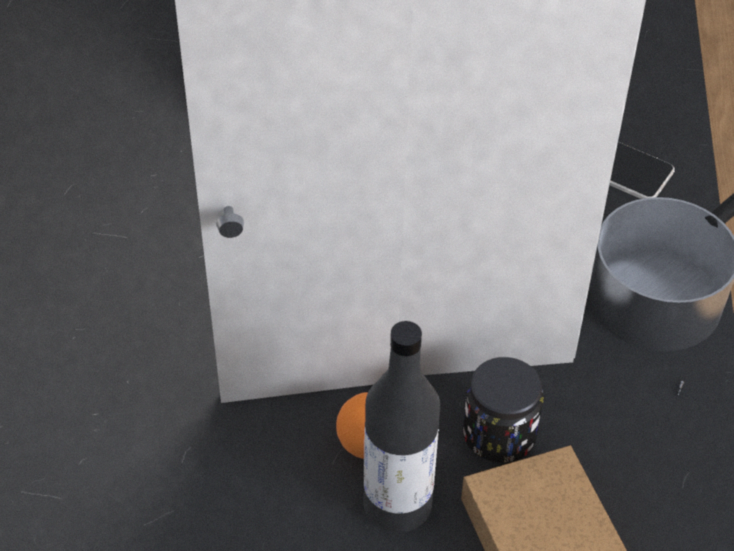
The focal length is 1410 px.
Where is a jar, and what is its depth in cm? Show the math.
Location: (503, 409)
Endpoints: (495, 461), (510, 357)
Apparent span = √((510 − 495)² + (461 − 357)²) = 105 px
Physical span ≈ 12.0 cm
Depth = focal length × physical span / apparent span = 1410 × 12.0 / 105 = 161.1 cm
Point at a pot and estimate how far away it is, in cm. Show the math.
Location: (664, 268)
Endpoints: (661, 197), (661, 350)
Apparent span = 350 − 197 = 153 px
Physical span ≈ 19.3 cm
Depth = focal length × physical span / apparent span = 1410 × 19.3 / 153 = 177.9 cm
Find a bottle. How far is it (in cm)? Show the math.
Location: (401, 438)
Endpoints: (364, 424), (437, 429)
Apparent span = √((437 − 364)² + (429 − 424)²) = 73 px
Physical span ≈ 7.3 cm
Depth = focal length × physical span / apparent span = 1410 × 7.3 / 73 = 141.0 cm
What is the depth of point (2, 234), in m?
1.83
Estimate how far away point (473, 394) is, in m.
1.55
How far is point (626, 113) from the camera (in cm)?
199.0
